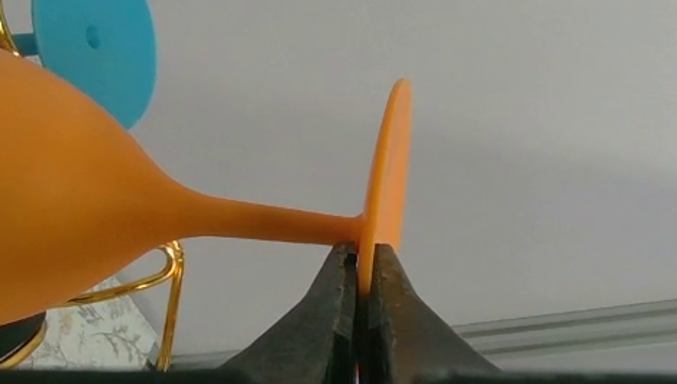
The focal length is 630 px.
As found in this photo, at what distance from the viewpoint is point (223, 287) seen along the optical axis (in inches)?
27.71

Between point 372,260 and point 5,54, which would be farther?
point 5,54

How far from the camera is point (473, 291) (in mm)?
664

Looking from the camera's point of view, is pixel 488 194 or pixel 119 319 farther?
pixel 119 319

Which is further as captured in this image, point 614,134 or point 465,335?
point 465,335

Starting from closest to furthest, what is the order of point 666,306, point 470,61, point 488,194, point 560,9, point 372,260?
1. point 372,260
2. point 560,9
3. point 470,61
4. point 488,194
5. point 666,306

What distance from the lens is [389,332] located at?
87 millimetres

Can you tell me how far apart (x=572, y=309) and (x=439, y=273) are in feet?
0.50

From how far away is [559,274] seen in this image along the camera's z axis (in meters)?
0.64

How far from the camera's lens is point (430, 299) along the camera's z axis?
67.7cm

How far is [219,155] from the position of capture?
1.931 ft

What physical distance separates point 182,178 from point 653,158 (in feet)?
1.42

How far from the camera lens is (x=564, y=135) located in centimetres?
53.3

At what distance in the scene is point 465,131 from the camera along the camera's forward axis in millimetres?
541

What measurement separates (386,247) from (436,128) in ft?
1.38

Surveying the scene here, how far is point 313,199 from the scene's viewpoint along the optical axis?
0.61 m

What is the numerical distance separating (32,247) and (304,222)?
61 mm

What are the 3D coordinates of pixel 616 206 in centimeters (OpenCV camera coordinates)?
(26.0, 1.3, 57.3)

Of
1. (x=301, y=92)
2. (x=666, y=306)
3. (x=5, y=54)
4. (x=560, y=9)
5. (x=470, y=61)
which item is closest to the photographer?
(x=5, y=54)

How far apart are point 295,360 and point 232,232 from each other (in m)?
0.08

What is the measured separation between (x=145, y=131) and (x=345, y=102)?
0.19m

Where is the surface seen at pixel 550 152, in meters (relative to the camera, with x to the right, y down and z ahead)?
(0.188, -0.035, 0.545)

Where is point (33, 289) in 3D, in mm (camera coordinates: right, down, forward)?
(-71, 23, 149)
